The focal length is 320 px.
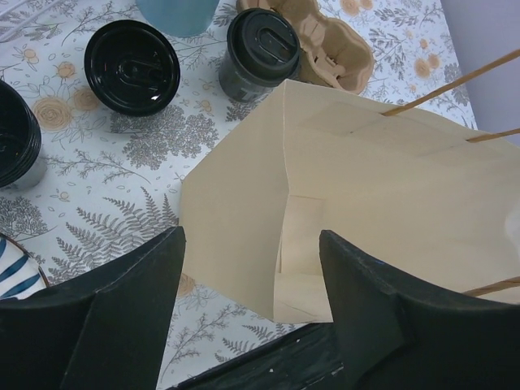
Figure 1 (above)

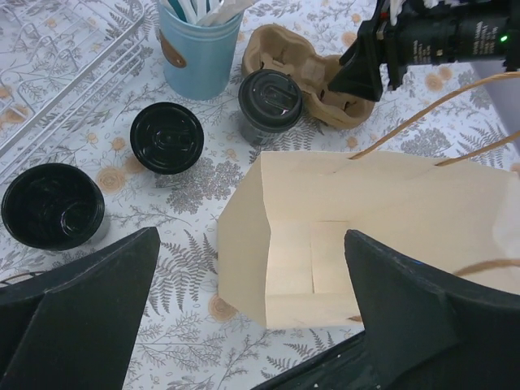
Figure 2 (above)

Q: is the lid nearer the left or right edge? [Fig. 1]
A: left
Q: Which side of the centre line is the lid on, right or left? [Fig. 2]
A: left
